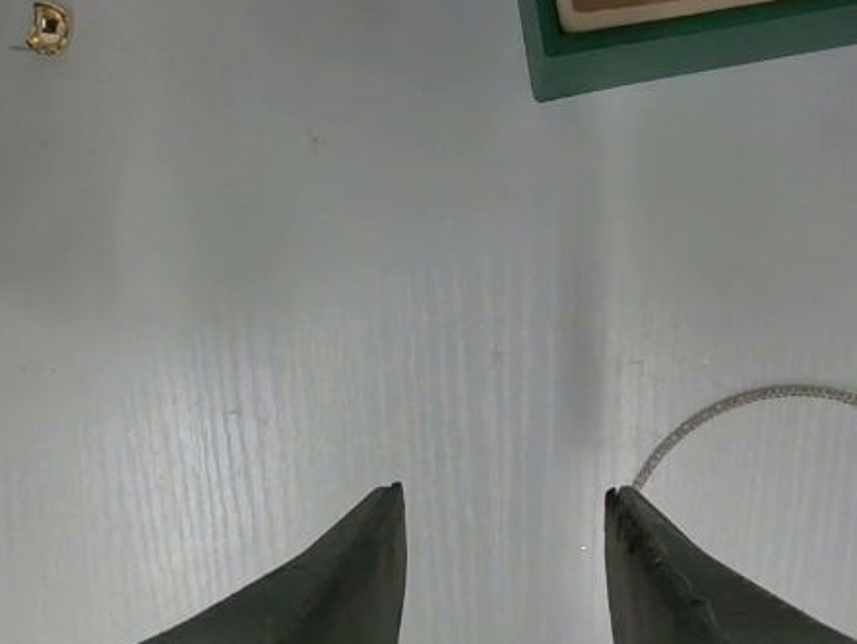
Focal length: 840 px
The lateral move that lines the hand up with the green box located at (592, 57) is 18 millimeters to the right.
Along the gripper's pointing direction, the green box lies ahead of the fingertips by 84 millimeters.
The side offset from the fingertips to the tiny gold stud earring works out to 117 millimeters to the left.
